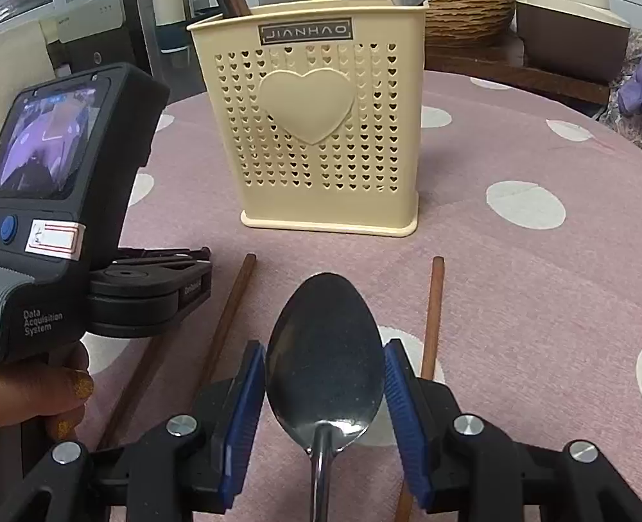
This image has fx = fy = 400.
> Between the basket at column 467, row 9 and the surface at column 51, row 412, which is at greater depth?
the basket at column 467, row 9
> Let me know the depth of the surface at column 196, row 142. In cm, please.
~44.4 cm
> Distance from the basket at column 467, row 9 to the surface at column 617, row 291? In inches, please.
~26.8 in
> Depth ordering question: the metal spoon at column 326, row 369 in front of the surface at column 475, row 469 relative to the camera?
no
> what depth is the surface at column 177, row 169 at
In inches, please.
~15.6 in
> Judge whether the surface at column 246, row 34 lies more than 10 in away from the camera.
no
